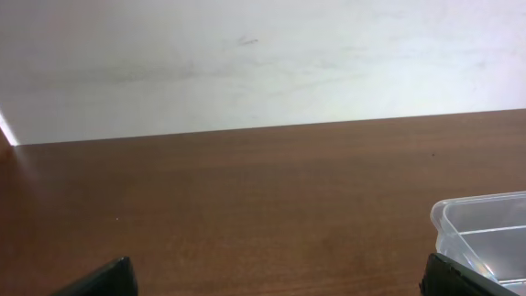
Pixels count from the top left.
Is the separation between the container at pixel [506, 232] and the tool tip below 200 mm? no
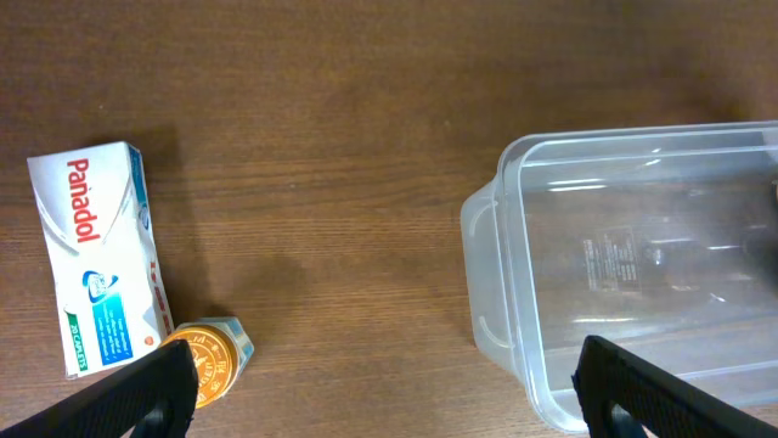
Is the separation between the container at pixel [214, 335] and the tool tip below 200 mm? yes
